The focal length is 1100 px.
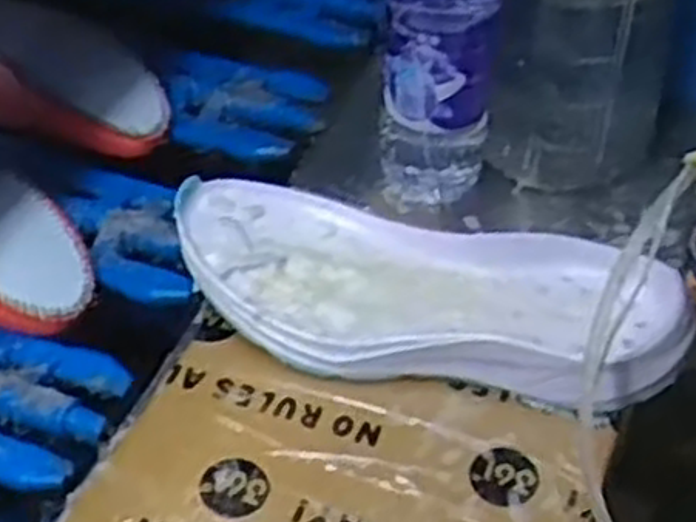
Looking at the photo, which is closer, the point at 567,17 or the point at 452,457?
the point at 452,457

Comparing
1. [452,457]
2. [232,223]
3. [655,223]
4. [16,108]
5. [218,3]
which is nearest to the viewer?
[655,223]

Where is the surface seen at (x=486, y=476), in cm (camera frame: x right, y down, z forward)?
(7.0, 10.8, 55.0)

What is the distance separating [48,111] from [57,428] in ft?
0.837

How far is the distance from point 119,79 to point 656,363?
0.416 meters

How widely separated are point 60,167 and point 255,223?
225 mm

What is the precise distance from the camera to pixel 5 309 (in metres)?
0.648

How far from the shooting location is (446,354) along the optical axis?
0.597m

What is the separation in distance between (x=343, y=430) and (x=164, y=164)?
0.987 feet

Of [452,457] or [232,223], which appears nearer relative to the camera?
[452,457]

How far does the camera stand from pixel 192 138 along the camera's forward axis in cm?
79.0

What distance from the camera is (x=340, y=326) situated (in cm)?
58.9

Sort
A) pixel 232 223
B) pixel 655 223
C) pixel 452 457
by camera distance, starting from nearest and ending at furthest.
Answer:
1. pixel 655 223
2. pixel 452 457
3. pixel 232 223

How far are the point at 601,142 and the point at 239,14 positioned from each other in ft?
1.136

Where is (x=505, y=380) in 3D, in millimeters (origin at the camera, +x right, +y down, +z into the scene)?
(83, 63, 579)

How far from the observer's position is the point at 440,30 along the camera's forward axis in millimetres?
588

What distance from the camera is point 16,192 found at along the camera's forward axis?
0.681m

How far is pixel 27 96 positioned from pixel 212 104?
5.17 inches

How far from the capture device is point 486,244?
597 millimetres

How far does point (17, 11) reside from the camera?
75.9 centimetres

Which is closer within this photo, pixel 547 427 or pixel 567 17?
pixel 547 427

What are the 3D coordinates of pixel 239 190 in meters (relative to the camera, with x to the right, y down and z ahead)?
(-0.061, -0.040, 0.626)

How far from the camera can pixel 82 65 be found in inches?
29.93
